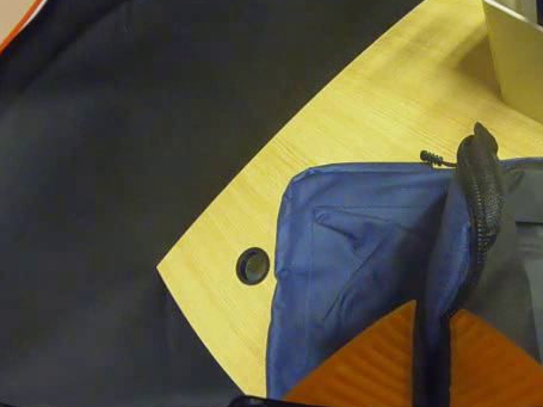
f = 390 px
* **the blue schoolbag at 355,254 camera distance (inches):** 13
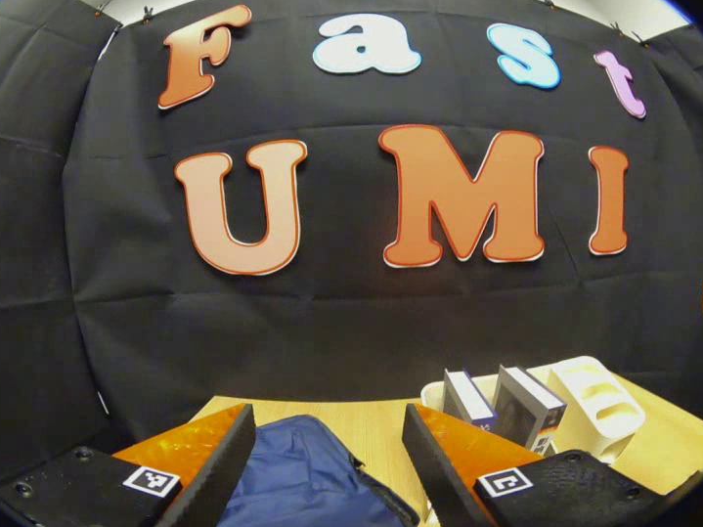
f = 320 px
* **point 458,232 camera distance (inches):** 24
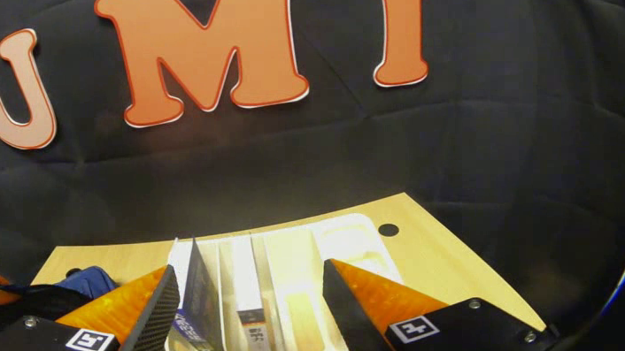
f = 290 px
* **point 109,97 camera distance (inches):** 17
